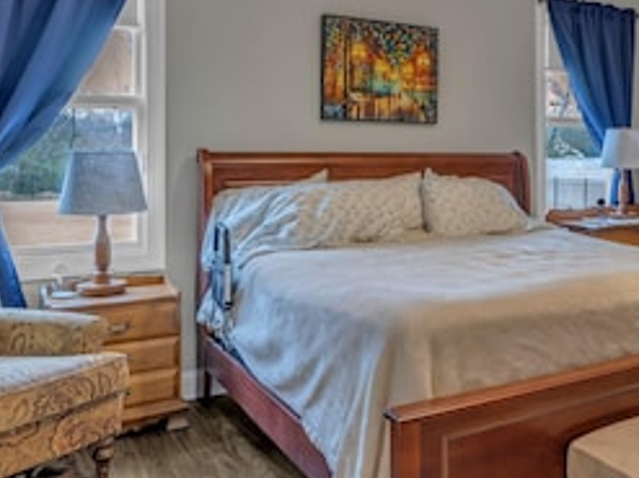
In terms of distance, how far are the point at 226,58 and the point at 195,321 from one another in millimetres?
1353

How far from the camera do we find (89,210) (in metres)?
3.49

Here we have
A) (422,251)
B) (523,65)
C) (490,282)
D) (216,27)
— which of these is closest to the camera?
(490,282)

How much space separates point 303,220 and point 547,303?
1.52m

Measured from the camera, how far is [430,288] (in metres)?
2.48

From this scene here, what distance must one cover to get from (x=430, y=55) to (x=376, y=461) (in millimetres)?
2959

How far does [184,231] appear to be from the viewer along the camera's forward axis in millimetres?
4120

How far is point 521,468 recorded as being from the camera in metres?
2.18

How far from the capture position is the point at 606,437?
2108 millimetres

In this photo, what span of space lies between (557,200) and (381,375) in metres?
3.44

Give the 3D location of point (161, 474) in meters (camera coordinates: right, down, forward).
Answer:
(-0.56, 0.89, 3.28)

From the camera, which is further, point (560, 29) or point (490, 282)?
point (560, 29)

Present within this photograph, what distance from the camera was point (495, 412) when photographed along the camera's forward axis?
2.11 m

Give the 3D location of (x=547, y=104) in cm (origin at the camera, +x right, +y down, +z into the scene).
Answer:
(156, -93, 498)

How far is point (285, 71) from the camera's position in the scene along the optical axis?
4.22 metres

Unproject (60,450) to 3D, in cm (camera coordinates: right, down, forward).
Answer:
(-82, 70, 295)

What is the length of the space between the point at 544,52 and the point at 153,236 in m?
2.71

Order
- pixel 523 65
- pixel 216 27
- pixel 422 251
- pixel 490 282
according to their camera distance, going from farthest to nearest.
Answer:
pixel 523 65, pixel 216 27, pixel 422 251, pixel 490 282

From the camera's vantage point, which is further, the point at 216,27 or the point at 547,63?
the point at 547,63

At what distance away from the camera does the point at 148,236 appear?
4078mm

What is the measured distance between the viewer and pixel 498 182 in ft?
15.5

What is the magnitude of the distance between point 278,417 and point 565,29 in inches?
130

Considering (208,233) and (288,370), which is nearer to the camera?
(288,370)
